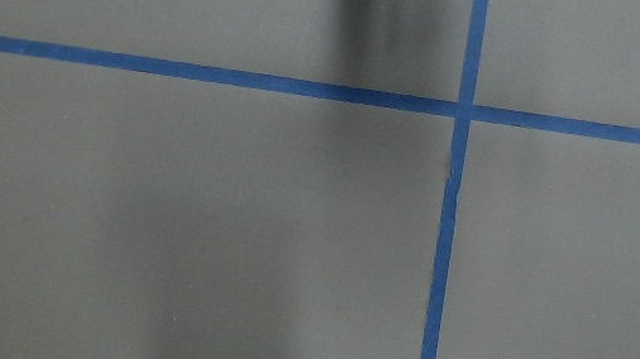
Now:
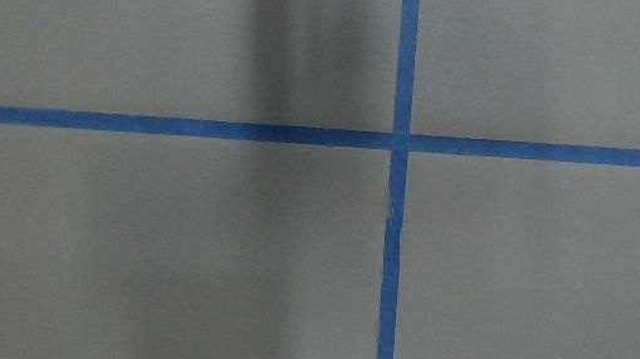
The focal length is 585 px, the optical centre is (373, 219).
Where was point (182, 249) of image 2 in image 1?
[261, 192]
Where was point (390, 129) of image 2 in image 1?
[455, 98]
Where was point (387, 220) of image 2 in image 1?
[447, 180]
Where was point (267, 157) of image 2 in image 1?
[344, 115]
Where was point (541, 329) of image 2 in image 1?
[578, 288]
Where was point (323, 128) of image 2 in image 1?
[396, 93]
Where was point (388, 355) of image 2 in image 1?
[439, 302]
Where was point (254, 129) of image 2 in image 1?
[335, 90]
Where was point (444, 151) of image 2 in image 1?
[503, 122]
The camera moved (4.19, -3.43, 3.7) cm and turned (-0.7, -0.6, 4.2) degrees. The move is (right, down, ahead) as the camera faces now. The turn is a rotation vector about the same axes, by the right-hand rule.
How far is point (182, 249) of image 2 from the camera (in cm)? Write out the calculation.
Match in image 1: (261, 192)
Lens distortion: small
Without the rotation = (261, 192) rotated by (0.7, 0.6, -4.2) degrees = (265, 193)
Parallax in x = 265 - 182 = 83 px
Pixels from centre = 265 - 373 = -108 px
Depth = (focal length · move right - pixels from centre · move ahead) / parallax = (585 · 4.19 - (-108) · 3.7) / 83 = (2451.15 - (-399.6)) / 83 = 2850.75 / 83 = 34.3 cm
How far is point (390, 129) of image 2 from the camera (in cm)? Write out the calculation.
Match in image 1: (455, 98)
Lens distortion: small
Without the rotation = (455, 98) rotated by (0.7, 0.6, -4.2) degrees = (452, 84)
Parallax in x = 452 - 390 = 62 px
Pixels from centre = 452 - 373 = 79 px
Depth = (focal length · move right - pixels from centre · move ahead) / parallax = (585 · 4.19 - 79 · 3.7) / 62 = (2451.15 - 292.3) / 62 = 2158.85 / 62 = 34.8 cm
